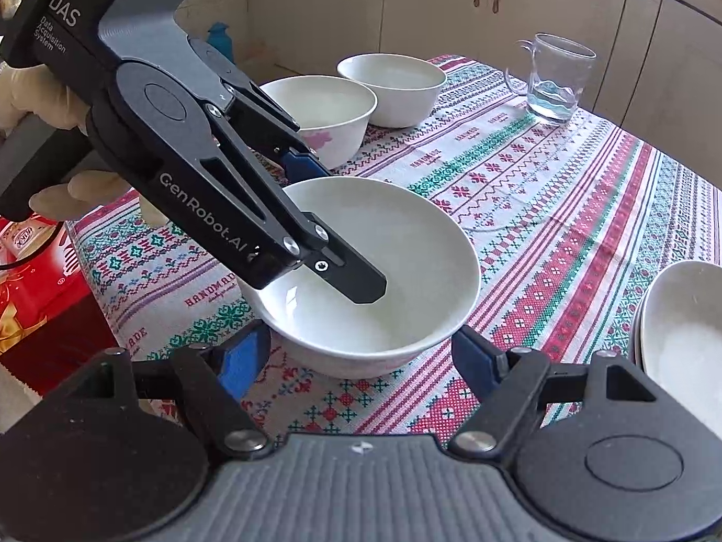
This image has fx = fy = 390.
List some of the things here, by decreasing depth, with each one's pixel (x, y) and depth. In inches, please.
- blue plastic bottle: [218, 37]; 55.6 in
- clear glass mug: [561, 68]; 14.6 in

